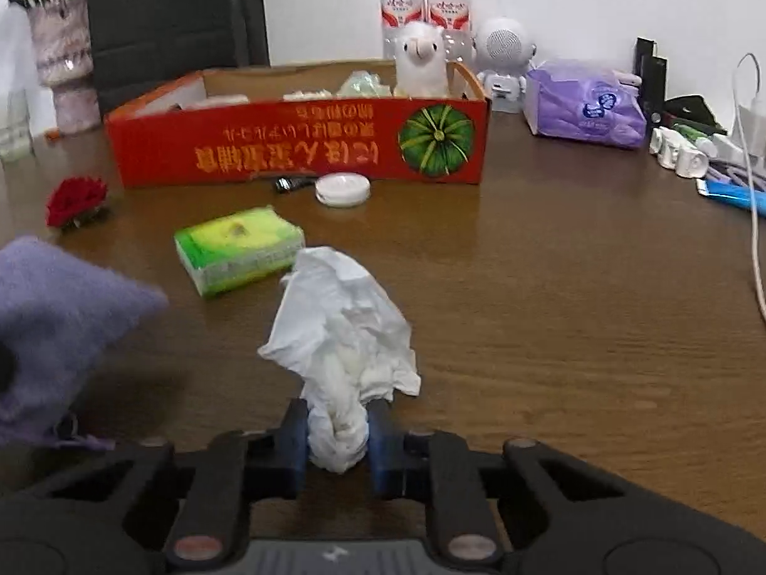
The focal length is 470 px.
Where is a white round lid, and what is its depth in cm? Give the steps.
Position in the image: (337, 189)
Opposite edges: (315, 190), (370, 190)
Apparent size = 370 - 315 = 55 px
True size: about 3.9 cm
Distance from the camera = focal length * true size / apparent size = 470 * 3.9 / 55 = 33.3 cm
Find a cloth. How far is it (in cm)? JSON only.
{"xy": [55, 308], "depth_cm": 15.3}
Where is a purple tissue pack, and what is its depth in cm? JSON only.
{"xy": [574, 98], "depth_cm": 43.2}
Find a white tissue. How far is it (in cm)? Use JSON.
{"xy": [341, 333], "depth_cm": 13.5}
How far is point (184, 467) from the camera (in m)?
0.085
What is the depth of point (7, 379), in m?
0.136
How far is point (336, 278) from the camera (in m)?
0.138
